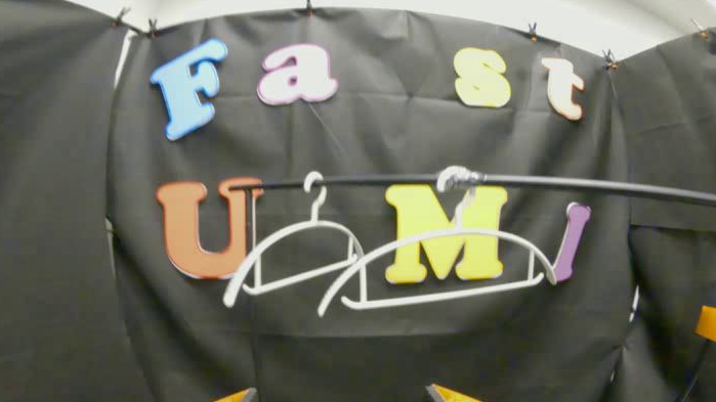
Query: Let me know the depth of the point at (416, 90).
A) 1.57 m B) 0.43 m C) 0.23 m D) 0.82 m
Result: D
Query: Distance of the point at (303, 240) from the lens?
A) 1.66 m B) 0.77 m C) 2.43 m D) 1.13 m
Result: B
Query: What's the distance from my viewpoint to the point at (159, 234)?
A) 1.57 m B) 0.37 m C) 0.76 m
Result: C
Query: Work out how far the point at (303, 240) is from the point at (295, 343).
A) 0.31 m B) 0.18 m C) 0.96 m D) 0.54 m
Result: A
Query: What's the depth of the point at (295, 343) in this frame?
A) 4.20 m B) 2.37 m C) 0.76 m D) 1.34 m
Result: C
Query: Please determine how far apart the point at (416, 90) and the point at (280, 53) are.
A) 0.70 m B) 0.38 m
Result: B
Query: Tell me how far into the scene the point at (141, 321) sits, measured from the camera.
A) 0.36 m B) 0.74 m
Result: B
